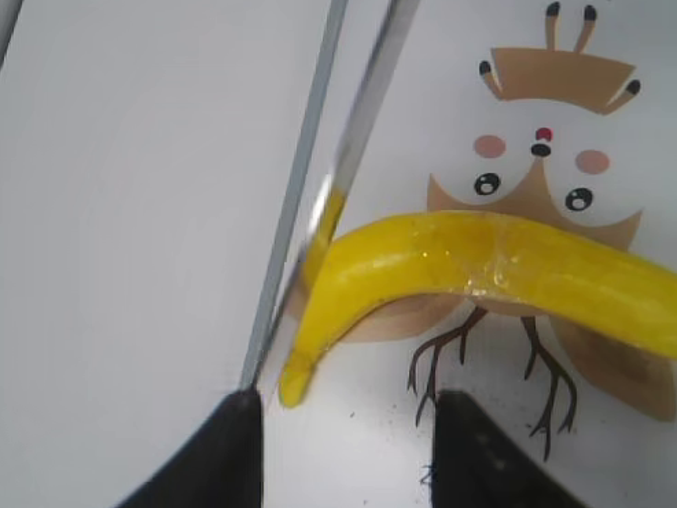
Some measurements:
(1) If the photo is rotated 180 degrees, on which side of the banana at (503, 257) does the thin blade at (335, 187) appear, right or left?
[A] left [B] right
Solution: [B] right
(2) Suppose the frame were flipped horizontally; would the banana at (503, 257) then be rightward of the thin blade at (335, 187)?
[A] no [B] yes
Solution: [A] no
